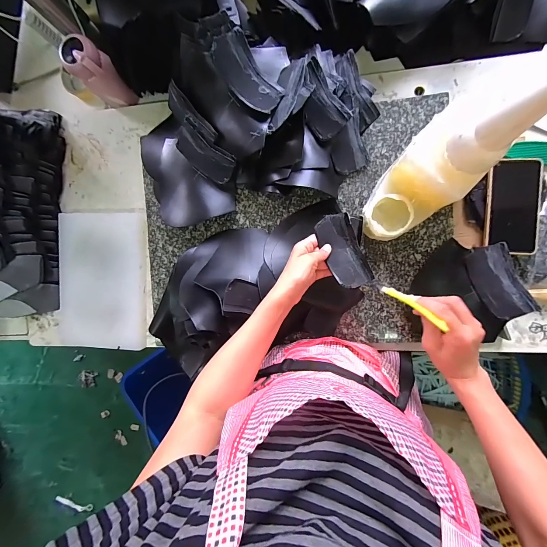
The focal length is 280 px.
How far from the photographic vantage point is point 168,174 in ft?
1.86

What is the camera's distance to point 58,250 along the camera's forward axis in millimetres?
618

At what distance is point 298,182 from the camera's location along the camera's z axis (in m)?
0.51

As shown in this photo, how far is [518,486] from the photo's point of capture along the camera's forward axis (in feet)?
1.06

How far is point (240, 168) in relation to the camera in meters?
0.53

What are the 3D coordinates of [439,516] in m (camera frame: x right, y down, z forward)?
(0.113, 0.165, 0.187)

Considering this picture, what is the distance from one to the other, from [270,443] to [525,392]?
1.14 metres

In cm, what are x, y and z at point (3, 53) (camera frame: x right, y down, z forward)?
(-64.9, -53.0, 66.3)

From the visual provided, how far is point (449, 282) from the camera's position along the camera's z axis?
1.652ft

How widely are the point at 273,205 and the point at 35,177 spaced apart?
1.741ft

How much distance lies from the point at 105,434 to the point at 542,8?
233.9cm

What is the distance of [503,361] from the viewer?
101.4cm

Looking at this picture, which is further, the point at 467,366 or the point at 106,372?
the point at 106,372

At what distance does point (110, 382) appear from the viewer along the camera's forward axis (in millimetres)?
1577

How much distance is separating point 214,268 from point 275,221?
0.496 ft

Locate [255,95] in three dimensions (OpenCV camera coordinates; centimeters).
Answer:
(-3.0, -29.7, 46.0)

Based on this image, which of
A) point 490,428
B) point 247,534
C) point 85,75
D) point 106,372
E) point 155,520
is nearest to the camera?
point 247,534

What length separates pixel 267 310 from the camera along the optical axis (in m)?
0.40

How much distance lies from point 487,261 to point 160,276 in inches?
24.32

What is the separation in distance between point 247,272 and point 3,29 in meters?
0.83

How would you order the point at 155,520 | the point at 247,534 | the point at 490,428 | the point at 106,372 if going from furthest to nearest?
the point at 106,372 > the point at 490,428 > the point at 155,520 > the point at 247,534

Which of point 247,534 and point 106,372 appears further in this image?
point 106,372

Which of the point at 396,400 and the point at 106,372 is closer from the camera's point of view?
the point at 396,400
